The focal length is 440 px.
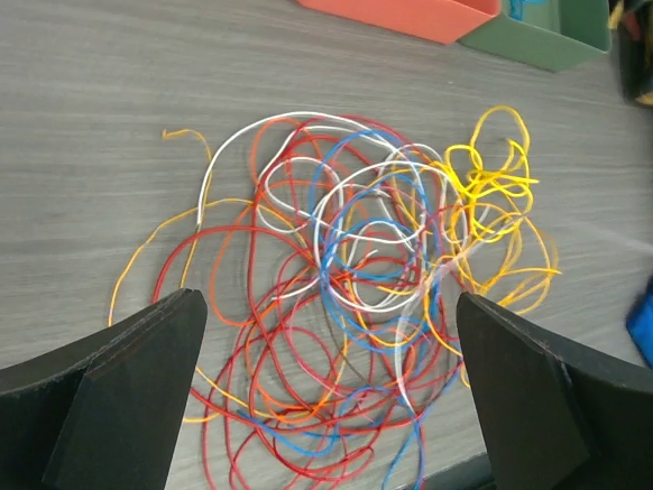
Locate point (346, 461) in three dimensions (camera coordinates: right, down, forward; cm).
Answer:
(1.6, 17.1, 34.4)

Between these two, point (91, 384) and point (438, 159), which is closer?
point (91, 384)

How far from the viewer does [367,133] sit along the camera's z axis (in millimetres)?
382

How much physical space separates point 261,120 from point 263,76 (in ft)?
0.125

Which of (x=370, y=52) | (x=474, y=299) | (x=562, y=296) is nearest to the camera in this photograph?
(x=474, y=299)

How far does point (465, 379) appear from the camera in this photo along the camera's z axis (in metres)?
0.419

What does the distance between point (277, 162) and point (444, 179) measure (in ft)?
0.526

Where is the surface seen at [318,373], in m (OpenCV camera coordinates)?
(-0.006, 0.101, 0.344)

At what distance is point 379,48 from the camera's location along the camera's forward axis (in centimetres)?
39.8

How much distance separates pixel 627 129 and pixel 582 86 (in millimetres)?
110

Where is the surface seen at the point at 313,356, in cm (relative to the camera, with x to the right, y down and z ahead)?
(-1.0, 8.7, 34.5)

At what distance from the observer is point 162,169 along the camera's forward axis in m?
0.302

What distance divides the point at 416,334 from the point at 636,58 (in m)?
0.552

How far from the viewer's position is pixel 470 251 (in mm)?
433

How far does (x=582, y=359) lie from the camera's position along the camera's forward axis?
8.5 centimetres

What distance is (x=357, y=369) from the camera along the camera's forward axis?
36.3 cm

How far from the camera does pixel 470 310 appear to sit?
135 mm

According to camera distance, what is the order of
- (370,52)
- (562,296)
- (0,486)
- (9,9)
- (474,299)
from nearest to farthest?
(0,486)
(474,299)
(9,9)
(370,52)
(562,296)

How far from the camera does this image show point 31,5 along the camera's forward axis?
27.3cm

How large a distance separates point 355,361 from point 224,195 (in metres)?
0.169

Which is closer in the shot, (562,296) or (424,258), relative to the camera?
(424,258)

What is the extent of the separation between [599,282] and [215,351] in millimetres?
480
